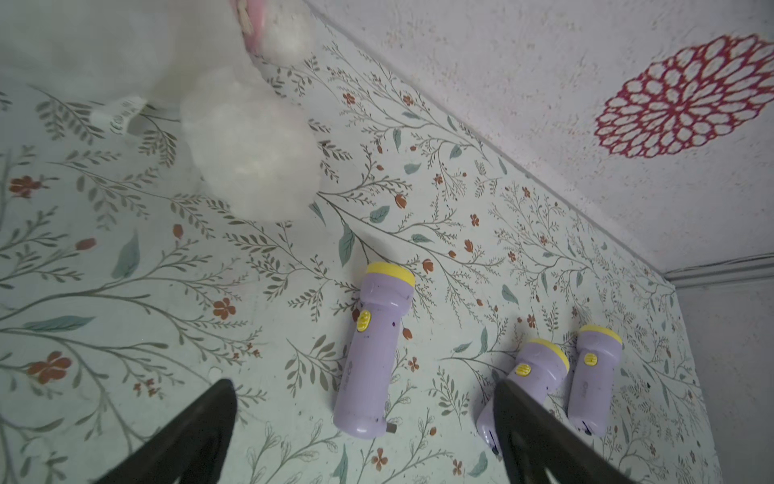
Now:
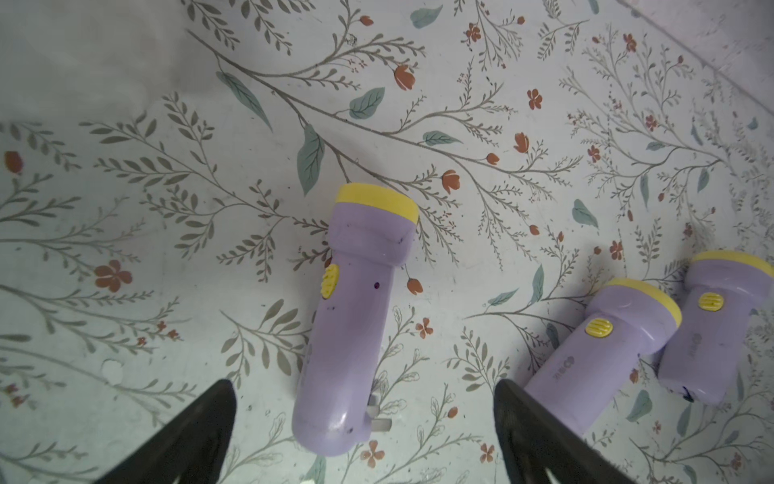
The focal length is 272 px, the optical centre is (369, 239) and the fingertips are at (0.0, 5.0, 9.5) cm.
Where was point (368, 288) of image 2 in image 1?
[389, 325]
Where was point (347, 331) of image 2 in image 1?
[377, 351]
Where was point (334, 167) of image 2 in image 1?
[360, 251]
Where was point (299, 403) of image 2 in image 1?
[341, 404]
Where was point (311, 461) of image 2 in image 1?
[338, 461]
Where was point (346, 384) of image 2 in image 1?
[375, 388]
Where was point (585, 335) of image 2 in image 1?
[514, 374]
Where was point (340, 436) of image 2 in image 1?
[371, 423]
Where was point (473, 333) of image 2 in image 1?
[444, 371]
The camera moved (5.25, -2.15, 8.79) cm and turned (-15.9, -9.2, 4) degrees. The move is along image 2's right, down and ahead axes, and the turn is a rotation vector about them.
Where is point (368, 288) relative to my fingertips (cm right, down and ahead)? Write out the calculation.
Match in image 1: (389, 325)
Lens distortion: small
Corrected for the turn = (389, 325) rotated by (15.9, 9.2, -4) degrees = (435, 245)
Disparity in x = 435 - 368 = 67 px
Pixels from centre = 435 - 369 = 66 px
Depth = (focal length * move right - pixels from centre * move ahead) / disparity = (272 * 5.25 - 66 * 8.79) / 67 = (1428 - 580.14) / 67 = 847.86 / 67 = 12.7 cm
Right of the camera ≈ 0.0 cm
Down from the camera ≈ 2.1 cm
Offset = (right, down, depth) - fingertips = (0.0, 2.1, 12.7) - (0.0, 5.0, 9.5) = (0.0, -2.9, 3.2) cm
Would the fingertips close on that exact spot? no
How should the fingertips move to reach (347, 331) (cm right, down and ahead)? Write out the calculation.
Match in image 1: (377, 351)
Lens distortion: small
Corrected for the turn = (377, 351) rotated by (15.9, 9.2, -4) degrees = (424, 269)
Disparity in x = 424 - 347 = 77 px
Pixels from centre = 424 - 369 = 55 px
Depth = (focal length * move right - pixels from centre * move ahead) / disparity = (272 * 5.25 - 55 * 8.79) / 77 = (1428 - 483.45) / 77 = 944.55 / 77 = 12.3 cm
Right of the camera ≈ -1.0 cm
Down from the camera ≈ 3.9 cm
Offset = (right, down, depth) - fingertips = (-1.0, 3.9, 12.3) - (0.0, 5.0, 9.5) = (-1.0, -1.1, 2.8) cm
Would the fingertips close on that exact spot? no
